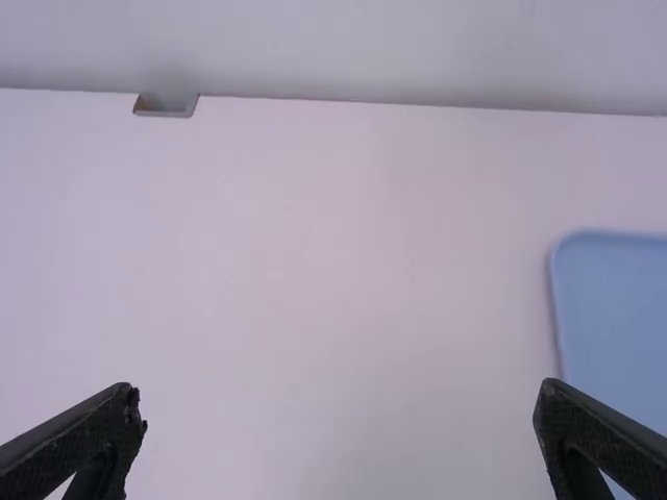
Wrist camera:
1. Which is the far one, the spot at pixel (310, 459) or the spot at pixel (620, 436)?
spot at pixel (310, 459)
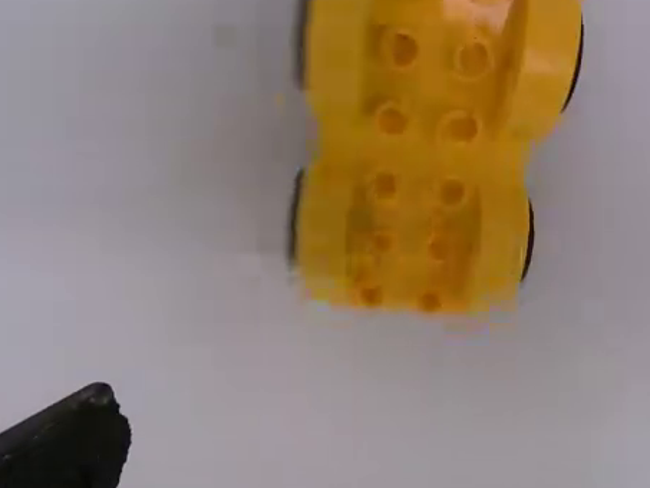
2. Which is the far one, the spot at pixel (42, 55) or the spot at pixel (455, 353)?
spot at pixel (455, 353)
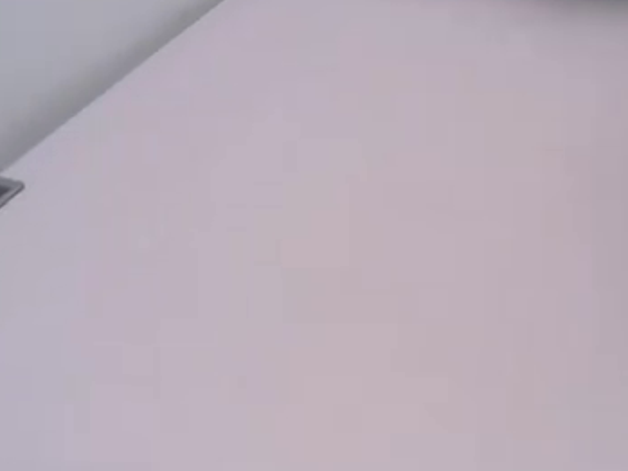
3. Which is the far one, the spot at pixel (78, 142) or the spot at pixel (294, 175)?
spot at pixel (78, 142)
